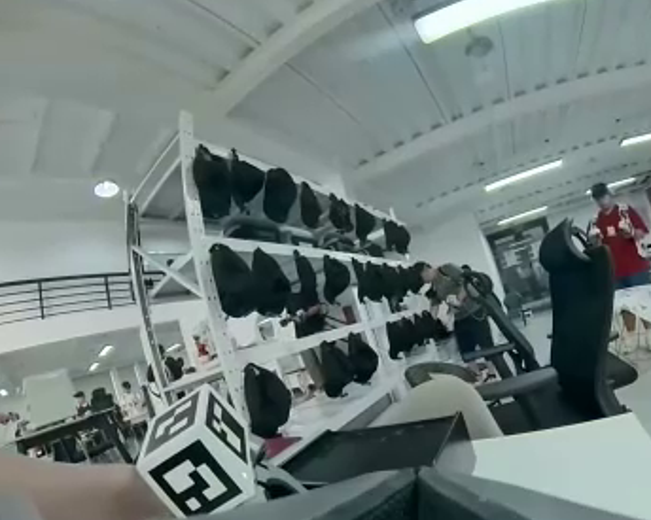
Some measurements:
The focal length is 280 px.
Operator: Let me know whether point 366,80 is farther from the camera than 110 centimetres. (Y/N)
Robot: Y
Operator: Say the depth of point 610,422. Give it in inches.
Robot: 8.0 inches
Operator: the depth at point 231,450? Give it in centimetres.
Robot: 18.8 centimetres
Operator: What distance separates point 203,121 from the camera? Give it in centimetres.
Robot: 208.4 centimetres
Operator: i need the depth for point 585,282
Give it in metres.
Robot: 0.622 metres
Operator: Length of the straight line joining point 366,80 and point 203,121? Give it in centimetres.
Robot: 123.8 centimetres
